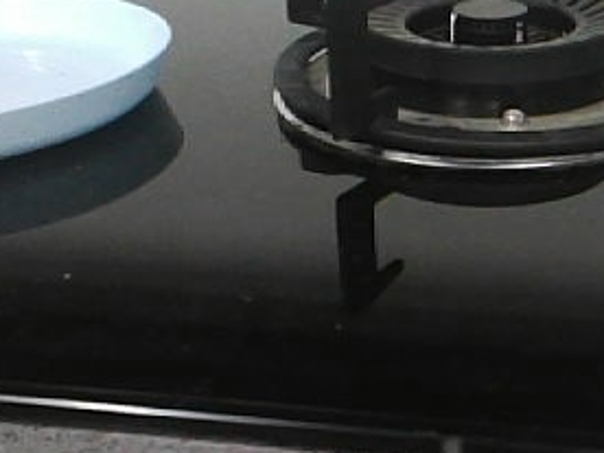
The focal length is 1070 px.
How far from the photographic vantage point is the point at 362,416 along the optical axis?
24.6cm

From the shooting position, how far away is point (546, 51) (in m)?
0.39

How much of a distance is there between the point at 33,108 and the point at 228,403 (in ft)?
0.56

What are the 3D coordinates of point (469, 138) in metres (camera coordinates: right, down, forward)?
(0.058, -0.030, 0.368)

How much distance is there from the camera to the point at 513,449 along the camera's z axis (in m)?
0.23

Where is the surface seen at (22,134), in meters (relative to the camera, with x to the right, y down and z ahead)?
(-0.095, -0.031, 0.386)

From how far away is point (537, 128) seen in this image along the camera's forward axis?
385mm

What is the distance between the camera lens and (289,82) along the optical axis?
1.432 feet

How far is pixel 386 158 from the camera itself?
376mm

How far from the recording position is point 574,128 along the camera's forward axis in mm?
382

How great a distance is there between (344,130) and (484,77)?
2.15 inches

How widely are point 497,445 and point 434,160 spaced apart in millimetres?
154

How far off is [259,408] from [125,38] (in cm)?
27.3

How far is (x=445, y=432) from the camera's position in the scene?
0.784 ft

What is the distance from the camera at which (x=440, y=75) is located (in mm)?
392

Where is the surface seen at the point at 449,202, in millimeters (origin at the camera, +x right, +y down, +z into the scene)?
(48, -8, 348)
